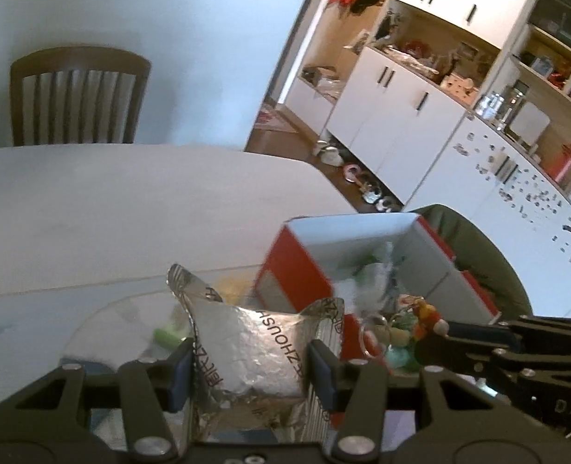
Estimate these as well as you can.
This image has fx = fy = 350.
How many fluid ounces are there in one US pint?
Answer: 16 US fluid ounces
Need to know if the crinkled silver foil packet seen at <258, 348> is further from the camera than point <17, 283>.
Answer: no
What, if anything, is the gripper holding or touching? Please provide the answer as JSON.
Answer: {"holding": true, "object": "crinkled, shiny packet with dark printed lettering"}
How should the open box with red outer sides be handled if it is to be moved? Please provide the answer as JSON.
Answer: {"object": "open box with red outer sides", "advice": ["Keep it upright, as its top is open and there are items inside", "Support it from beneath or hold it by two opposite sides", "Avoid squeezing the walls inward"]}
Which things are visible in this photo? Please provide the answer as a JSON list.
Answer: ["table", "wooden chair", "open box with red outer sides", "crinkled packet", "black gripper", "white cabinets", "shelves with assorted items", "shoes", "floor", "wall"]
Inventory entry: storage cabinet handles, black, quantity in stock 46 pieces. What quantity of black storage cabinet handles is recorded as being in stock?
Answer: 46 pieces
